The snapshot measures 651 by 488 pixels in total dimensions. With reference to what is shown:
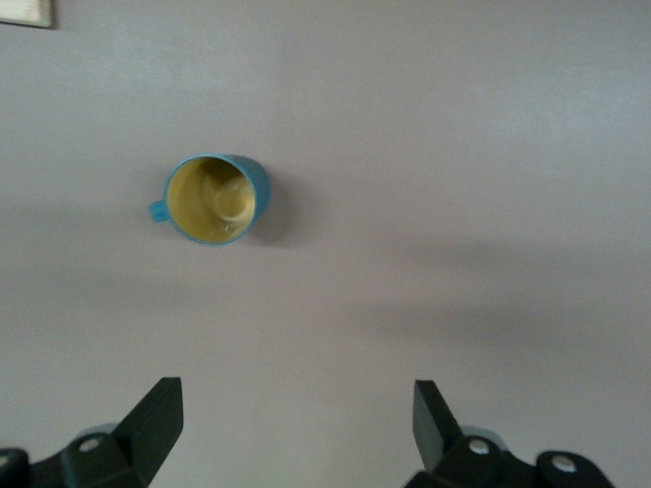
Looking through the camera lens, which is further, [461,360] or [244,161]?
[461,360]

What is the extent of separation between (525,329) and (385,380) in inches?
7.20

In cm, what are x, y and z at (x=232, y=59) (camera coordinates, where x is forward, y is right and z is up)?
(40.8, -10.0, 19.4)

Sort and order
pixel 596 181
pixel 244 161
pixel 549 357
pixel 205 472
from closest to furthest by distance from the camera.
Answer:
1. pixel 244 161
2. pixel 596 181
3. pixel 549 357
4. pixel 205 472

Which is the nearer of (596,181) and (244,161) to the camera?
(244,161)

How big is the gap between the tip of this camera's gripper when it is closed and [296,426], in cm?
39.7

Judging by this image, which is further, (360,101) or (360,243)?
(360,243)

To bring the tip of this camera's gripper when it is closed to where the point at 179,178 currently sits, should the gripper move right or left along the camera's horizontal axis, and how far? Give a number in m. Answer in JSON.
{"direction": "left", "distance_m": 0.129}

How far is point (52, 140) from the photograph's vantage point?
432mm

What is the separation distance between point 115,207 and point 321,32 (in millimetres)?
300

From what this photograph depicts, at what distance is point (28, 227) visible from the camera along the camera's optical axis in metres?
0.457

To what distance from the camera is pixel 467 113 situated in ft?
1.368

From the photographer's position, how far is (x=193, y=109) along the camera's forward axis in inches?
16.58

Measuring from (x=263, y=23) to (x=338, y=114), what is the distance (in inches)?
4.61

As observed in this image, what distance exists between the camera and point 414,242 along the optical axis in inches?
17.83

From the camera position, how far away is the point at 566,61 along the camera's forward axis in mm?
403

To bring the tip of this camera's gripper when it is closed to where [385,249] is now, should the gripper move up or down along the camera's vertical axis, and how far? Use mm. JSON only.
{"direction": "up", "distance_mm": 55}

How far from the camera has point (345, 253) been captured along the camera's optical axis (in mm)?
458

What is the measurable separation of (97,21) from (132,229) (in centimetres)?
21.9

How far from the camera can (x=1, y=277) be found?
0.473 m

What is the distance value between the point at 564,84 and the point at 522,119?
0.053 m

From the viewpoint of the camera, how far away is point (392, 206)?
44.3 cm

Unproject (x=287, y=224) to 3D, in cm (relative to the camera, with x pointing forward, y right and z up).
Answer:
(45.1, -4.6, 2.4)

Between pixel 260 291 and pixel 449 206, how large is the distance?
23.9cm

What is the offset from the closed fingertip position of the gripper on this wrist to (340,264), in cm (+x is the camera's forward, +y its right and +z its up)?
(29.8, 2.5, 3.7)

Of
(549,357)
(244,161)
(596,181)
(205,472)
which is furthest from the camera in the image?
(205,472)

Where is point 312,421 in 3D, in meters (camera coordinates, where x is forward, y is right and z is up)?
(0.515, -0.020, -0.231)
